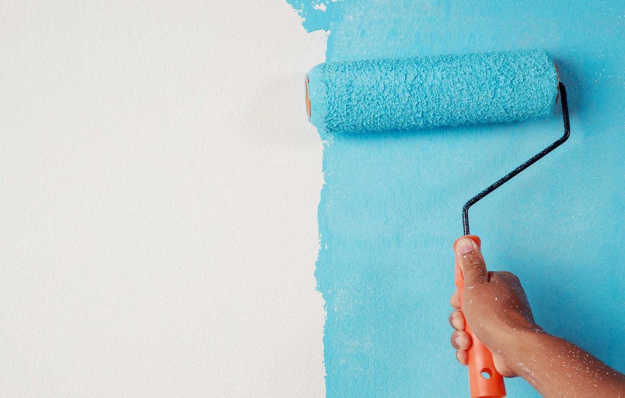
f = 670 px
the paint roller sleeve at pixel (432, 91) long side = 23.5 cm
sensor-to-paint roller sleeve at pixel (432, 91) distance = 62.9 cm
